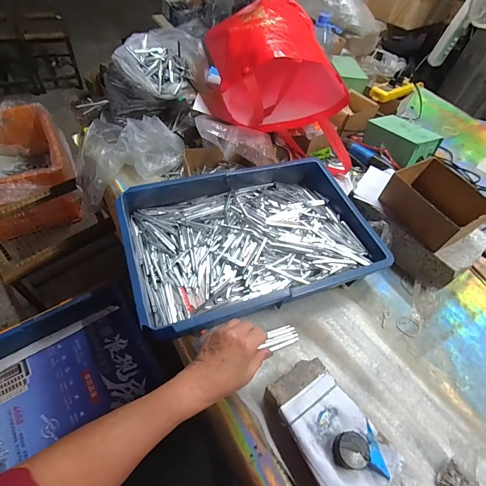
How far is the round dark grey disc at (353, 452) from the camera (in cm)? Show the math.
Edge pixels: (351, 430), (351, 470)
Physical size ≈ 4.9 cm
Apparent size = 470 - 430 = 40 px
Focal length ≈ 300 px
Distance = focal length * physical size / apparent size = 300 * 4.9 / 40 = 36.8 cm
